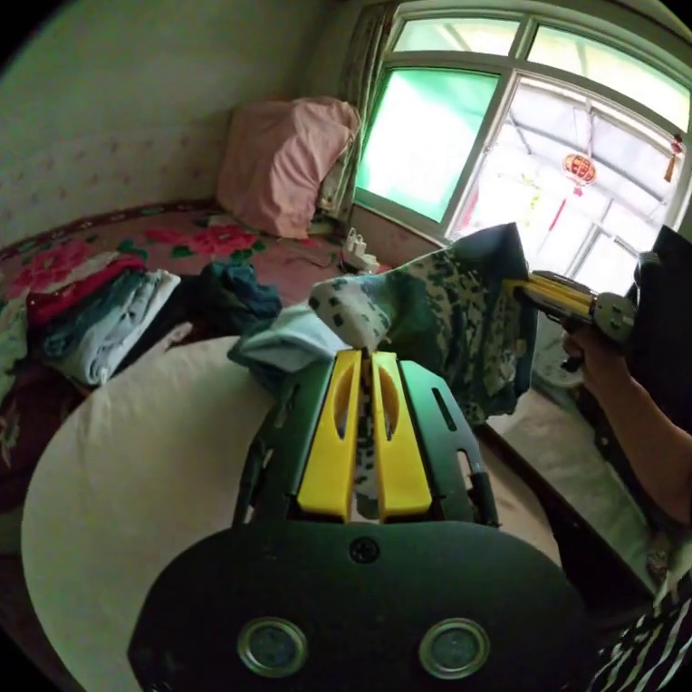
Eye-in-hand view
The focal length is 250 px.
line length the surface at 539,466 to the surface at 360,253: 1216 millimeters
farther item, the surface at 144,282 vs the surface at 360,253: the surface at 360,253
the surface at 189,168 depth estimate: 1529 millimeters
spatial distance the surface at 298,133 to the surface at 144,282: 1266 millimeters
